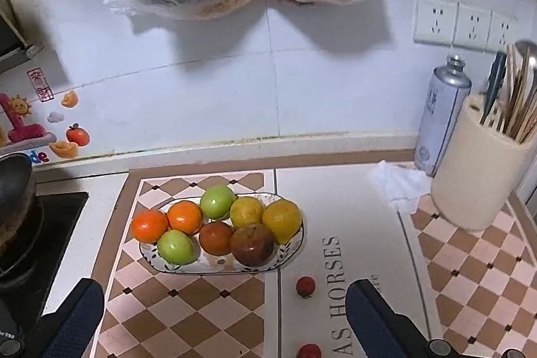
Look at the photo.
Between the beige utensil holder and the white tissue, the one closer to the camera is the beige utensil holder.
The green apple at column 218, row 199 is roughly 6.0 centimetres across.
Measured from the camera, the fruit plate is 48.3 centimetres away.
The straight-line distance between the white tissue at column 401, row 186 and the beige utensil holder at column 479, row 172 is 16.9 centimetres.
